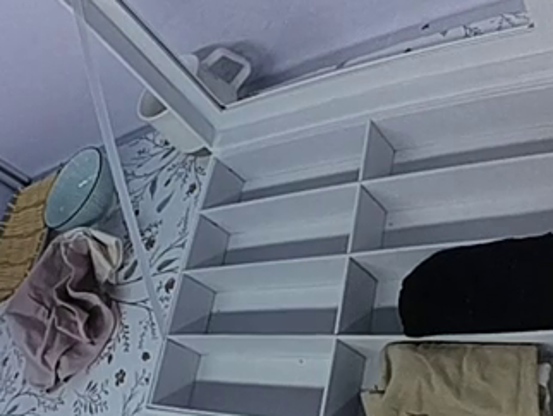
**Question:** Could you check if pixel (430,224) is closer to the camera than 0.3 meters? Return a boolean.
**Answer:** False

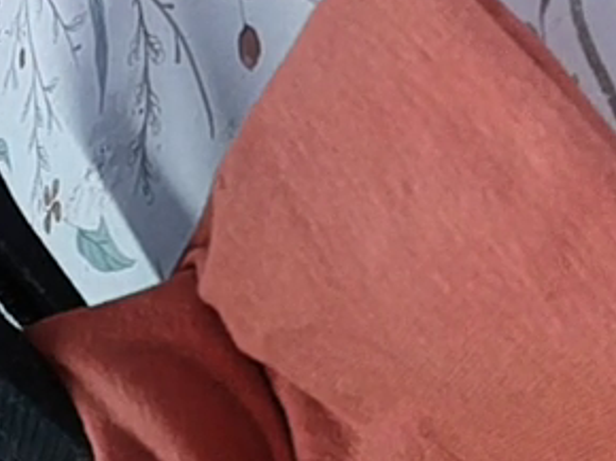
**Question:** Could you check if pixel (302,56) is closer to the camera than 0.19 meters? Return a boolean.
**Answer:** True

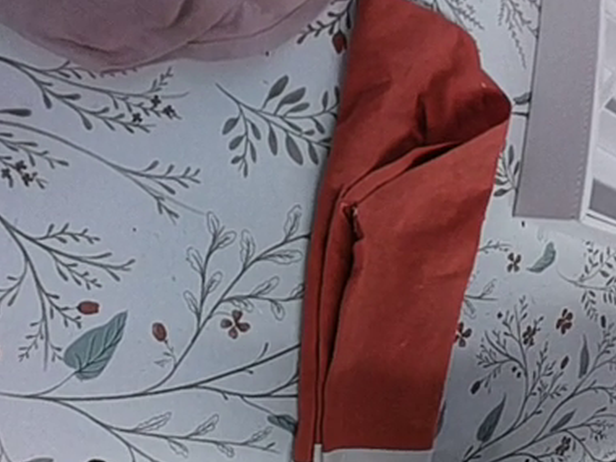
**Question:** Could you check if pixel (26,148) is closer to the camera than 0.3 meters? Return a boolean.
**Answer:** True

